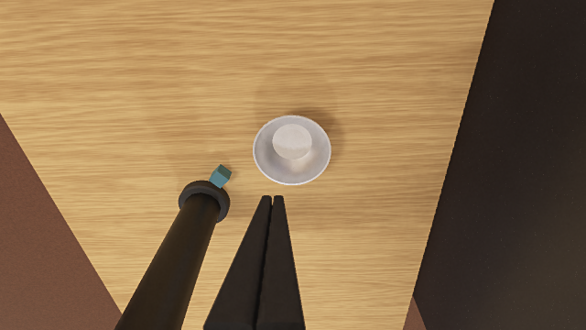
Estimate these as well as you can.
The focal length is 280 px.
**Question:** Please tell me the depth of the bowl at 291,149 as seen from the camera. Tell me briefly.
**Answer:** The depth at the bowl at 291,149 is 0.453 meters.

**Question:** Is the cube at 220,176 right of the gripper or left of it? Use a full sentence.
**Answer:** Aligning the TCP with the cube at 220,176 requires a shift to the left.

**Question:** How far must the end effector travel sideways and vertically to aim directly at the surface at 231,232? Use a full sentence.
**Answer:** The end effector points straight at the surface at 231,232 after shifting 0.115 meters left and 0.317 meters down.

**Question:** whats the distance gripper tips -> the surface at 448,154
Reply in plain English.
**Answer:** Straight-line range from the fingertips to the surface at 448,154: 0.422 meters.

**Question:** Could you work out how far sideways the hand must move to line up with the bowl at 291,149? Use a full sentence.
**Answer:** Measured left/right from the fingertips, the bowl at 291,149 sits 0.007 meters right.

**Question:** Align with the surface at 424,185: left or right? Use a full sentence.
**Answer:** With respect to the fingers, the surface at 424,185 is located on the right.

